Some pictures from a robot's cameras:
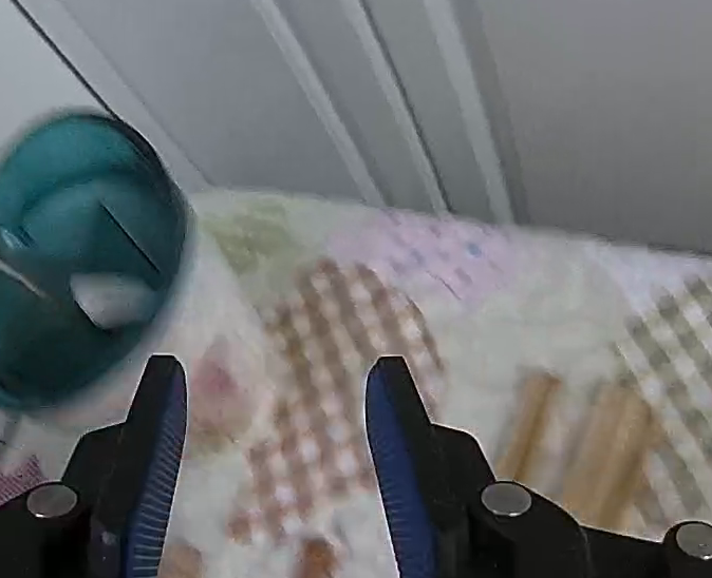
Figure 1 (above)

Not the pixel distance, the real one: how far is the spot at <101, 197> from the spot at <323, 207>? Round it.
0.13 m.
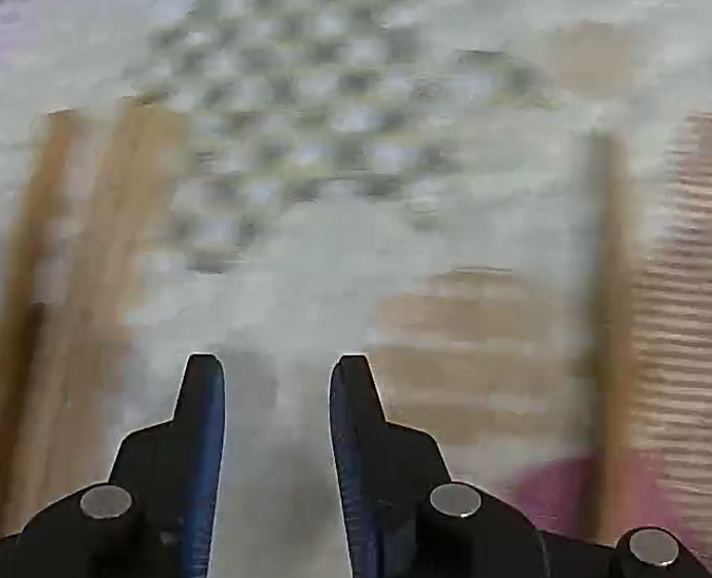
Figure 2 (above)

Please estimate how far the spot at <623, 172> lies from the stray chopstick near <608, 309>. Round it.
0.04 m.
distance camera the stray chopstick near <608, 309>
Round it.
0.15 m.
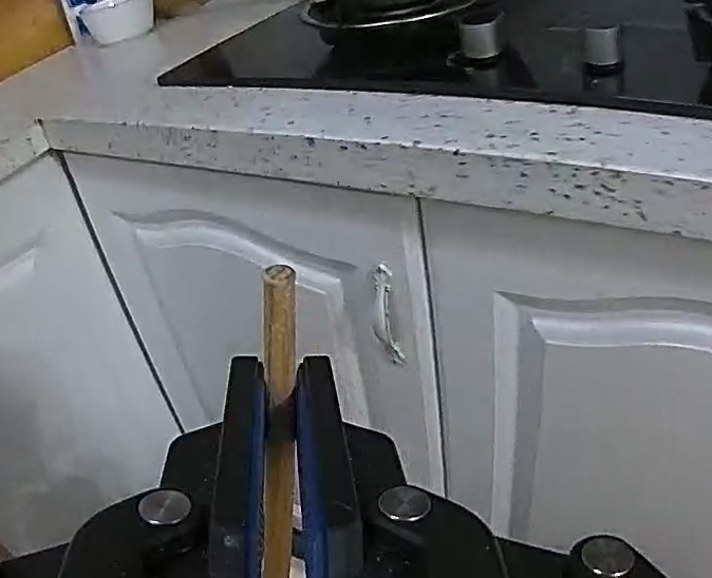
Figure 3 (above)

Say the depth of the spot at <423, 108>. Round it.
0.47 m.
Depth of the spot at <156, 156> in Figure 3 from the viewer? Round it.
0.57 m.
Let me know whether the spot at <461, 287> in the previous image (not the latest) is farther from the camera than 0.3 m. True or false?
False.
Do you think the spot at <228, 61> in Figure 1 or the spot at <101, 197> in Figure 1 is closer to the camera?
The spot at <101, 197> in Figure 1.
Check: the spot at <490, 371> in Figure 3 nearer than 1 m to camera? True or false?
True.
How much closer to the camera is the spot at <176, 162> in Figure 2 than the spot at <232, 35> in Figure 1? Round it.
0.41 m.
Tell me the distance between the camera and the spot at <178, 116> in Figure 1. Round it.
0.79 m.
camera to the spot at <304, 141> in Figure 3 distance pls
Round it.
0.47 m.
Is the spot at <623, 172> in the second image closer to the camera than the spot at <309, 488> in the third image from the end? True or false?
True.
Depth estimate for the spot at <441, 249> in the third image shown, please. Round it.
0.50 m.
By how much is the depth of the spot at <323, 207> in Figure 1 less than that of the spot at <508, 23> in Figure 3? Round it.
0.20 m.
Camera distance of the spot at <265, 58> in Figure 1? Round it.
0.62 m.
